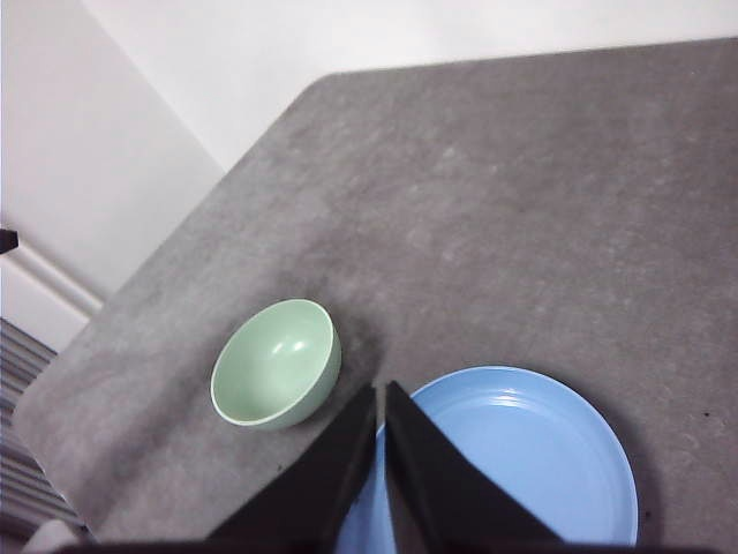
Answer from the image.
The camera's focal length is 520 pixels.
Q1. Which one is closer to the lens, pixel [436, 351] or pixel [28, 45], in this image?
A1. pixel [436, 351]

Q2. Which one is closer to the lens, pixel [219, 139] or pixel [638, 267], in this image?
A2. pixel [638, 267]

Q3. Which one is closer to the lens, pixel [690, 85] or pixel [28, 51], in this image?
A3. pixel [690, 85]

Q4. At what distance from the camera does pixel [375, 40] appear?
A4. 35.0in

